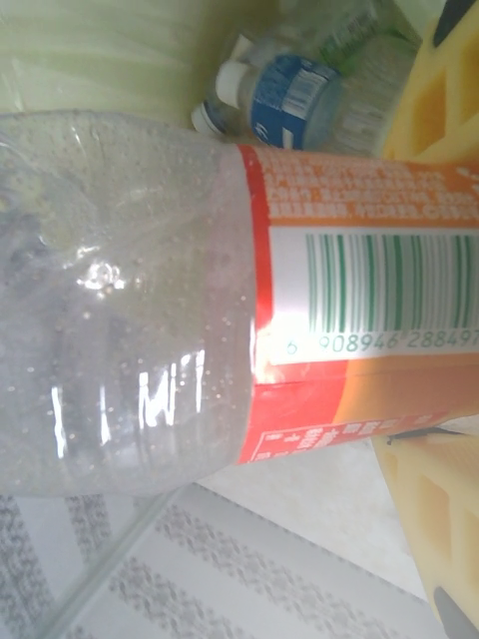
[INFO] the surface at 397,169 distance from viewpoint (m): 0.06
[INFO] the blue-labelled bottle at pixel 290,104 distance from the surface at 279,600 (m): 0.81
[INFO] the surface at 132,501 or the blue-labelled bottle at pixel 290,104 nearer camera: blue-labelled bottle at pixel 290,104
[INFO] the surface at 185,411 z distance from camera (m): 0.06
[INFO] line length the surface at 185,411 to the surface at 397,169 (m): 0.05
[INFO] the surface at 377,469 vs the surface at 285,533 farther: surface at 285,533
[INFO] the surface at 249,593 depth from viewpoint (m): 0.73
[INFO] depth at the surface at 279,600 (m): 0.72
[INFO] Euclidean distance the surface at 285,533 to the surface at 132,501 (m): 0.33
